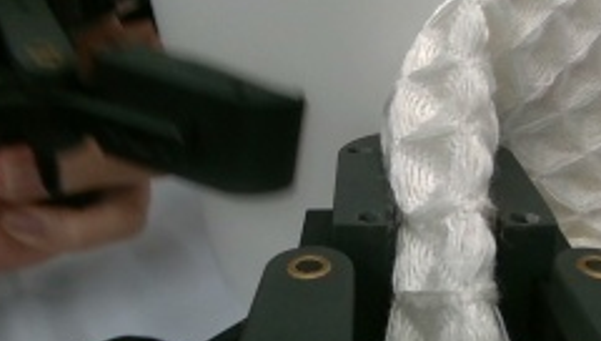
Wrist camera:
The spot at pixel x=457, y=249 to the spot at pixel x=171, y=161, how far?
(A) 2.4 inches
(B) 4.4 inches
-> (A) 2.4 inches
What distance separates the spot at pixel x=457, y=249 from the camera?
(A) 2.9 inches
(B) 4.3 inches
(C) 6.3 inches
-> (A) 2.9 inches
How far away does the spot at pixel x=464, y=259 sit from the point where this was shot?
(A) 1.3 inches
(B) 2.8 inches
-> (B) 2.8 inches
How distant is the spot at pixel x=464, y=259 from the spot at pixel x=336, y=262?
(A) 3.2 inches
(B) 0.7 inches
(C) 1.5 inches
(D) 7.1 inches
-> (B) 0.7 inches
